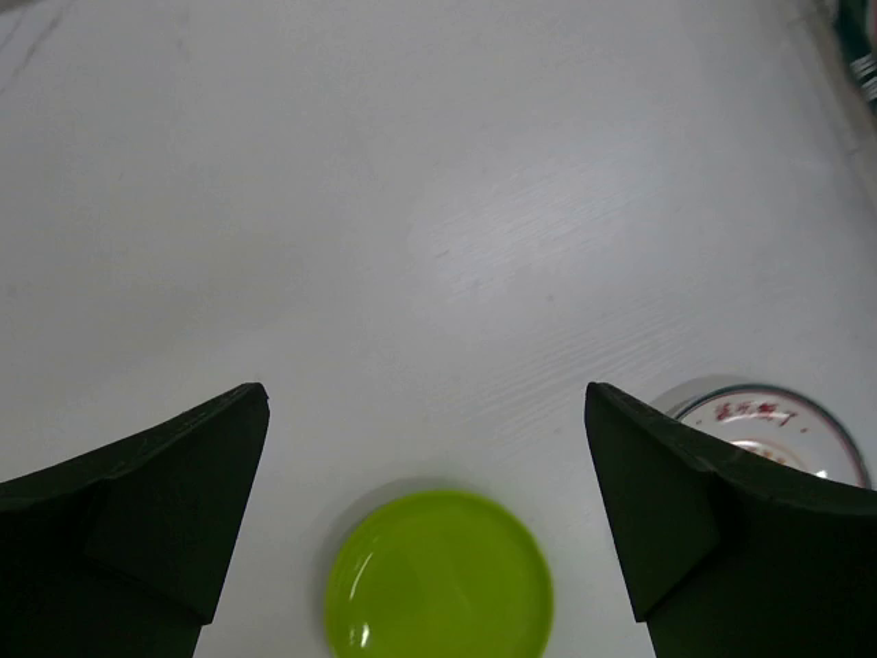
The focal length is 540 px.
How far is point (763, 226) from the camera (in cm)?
39.6
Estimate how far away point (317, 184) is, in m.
0.370
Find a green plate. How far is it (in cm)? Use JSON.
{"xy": [440, 576], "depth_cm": 35.7}
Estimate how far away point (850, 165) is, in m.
0.405
